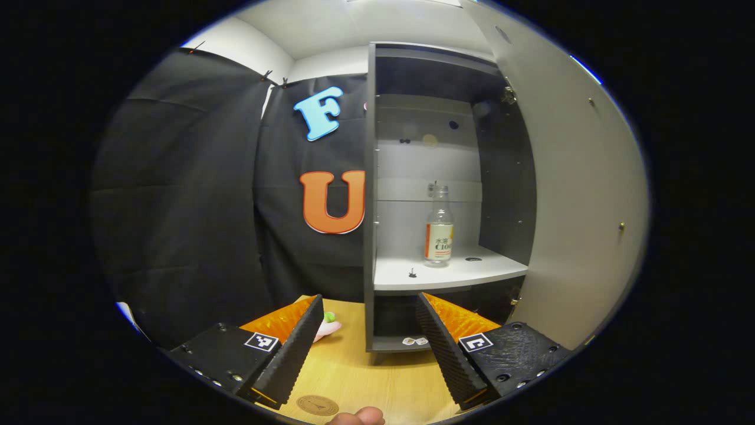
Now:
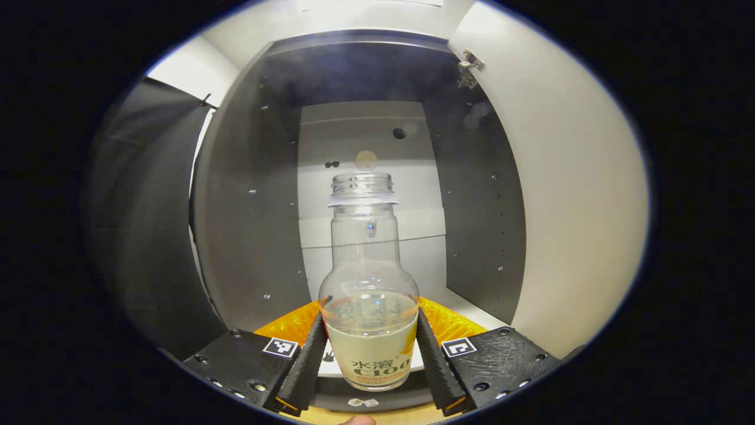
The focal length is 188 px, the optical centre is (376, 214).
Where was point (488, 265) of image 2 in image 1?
[511, 221]
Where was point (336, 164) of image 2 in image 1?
[408, 141]
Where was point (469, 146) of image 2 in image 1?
[504, 142]
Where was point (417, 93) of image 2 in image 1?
[469, 96]
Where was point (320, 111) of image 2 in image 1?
[393, 99]
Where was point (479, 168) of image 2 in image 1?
[510, 157]
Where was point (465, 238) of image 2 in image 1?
[496, 204]
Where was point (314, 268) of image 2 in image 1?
[385, 217]
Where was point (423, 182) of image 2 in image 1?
[469, 162]
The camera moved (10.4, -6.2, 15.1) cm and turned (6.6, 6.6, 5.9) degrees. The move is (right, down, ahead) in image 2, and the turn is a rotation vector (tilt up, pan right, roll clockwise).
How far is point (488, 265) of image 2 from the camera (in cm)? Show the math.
In image 1: (511, 221)
Lens distortion: too large to triangulate
Depth by eye ≈ 26.4 cm
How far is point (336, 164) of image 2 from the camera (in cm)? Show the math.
In image 1: (408, 141)
Lens distortion: too large to triangulate
Depth by eye ≈ 41.9 cm
